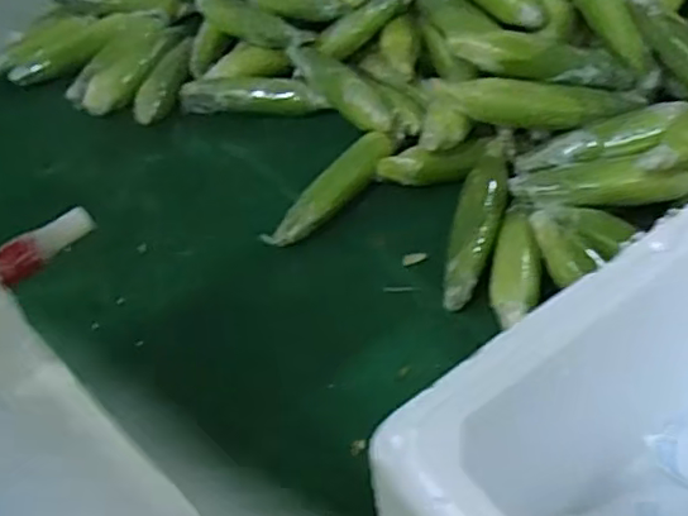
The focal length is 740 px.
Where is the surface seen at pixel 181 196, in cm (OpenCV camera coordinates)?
(-22.3, -8.4, 103.5)

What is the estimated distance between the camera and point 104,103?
116.2 centimetres

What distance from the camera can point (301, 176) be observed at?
1.056m

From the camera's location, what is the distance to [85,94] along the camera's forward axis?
3.852ft

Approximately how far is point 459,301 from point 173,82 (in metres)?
0.604

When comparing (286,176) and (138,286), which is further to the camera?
(286,176)

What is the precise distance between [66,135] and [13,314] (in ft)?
2.492

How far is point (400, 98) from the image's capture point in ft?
3.398

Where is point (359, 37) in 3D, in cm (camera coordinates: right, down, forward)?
(2.3, -31.4, 106.0)

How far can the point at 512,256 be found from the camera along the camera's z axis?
0.817 meters

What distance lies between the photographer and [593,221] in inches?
32.62

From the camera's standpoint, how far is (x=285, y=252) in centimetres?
93.9

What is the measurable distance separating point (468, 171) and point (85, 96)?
2.047 ft

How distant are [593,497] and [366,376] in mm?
285

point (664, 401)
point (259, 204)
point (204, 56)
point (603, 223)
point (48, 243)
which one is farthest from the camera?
point (204, 56)

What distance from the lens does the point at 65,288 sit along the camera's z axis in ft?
2.903

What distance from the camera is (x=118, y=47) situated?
48.83 inches

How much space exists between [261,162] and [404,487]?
2.491ft

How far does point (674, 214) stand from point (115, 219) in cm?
73.0

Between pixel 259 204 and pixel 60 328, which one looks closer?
pixel 60 328

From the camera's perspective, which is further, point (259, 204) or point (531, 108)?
point (259, 204)

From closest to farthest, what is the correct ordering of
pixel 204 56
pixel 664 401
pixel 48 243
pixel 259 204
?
pixel 48 243 → pixel 664 401 → pixel 259 204 → pixel 204 56

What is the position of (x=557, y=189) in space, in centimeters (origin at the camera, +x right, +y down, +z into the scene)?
(24.6, -8.0, 84.7)
